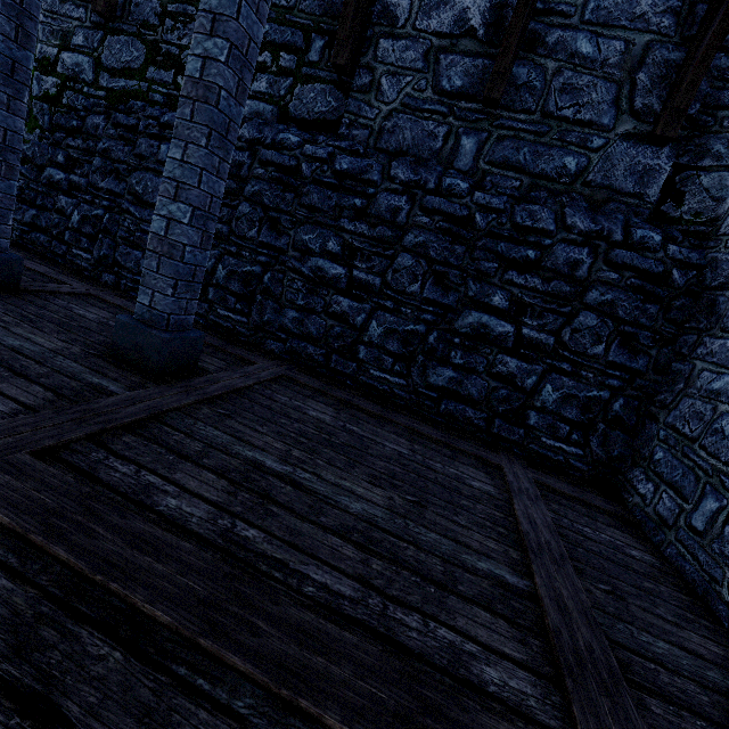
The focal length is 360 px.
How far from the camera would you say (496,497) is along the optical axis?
124 inches

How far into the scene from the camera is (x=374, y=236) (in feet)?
15.3

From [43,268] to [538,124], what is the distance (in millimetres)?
7070

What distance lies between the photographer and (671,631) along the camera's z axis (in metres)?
2.16

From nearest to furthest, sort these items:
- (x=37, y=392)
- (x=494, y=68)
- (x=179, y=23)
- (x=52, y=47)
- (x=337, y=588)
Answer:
(x=337, y=588), (x=37, y=392), (x=494, y=68), (x=179, y=23), (x=52, y=47)

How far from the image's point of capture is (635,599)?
92.7 inches

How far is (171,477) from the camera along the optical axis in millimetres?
2004

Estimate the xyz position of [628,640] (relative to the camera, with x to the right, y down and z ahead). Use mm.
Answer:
(1422, 1490, 1966)

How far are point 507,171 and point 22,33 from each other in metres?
5.19

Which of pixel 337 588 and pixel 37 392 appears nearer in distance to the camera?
pixel 337 588

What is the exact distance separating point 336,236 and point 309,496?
355 cm

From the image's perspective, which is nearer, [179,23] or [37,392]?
[37,392]

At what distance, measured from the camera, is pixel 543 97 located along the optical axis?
14.3ft

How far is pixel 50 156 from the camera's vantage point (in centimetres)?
632

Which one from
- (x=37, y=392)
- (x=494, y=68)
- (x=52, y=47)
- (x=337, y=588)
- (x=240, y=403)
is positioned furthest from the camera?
(x=52, y=47)

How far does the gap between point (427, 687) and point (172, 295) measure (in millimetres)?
3146

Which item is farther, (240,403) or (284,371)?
(284,371)

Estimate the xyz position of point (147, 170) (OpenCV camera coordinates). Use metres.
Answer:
(-3.30, -2.95, 5.54)

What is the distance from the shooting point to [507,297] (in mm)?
4312

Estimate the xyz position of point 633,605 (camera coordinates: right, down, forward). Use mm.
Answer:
(1692, 1513, 2289)

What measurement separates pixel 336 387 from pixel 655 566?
3.39 m

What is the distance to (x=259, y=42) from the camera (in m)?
2.97

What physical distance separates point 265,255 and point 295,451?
324cm
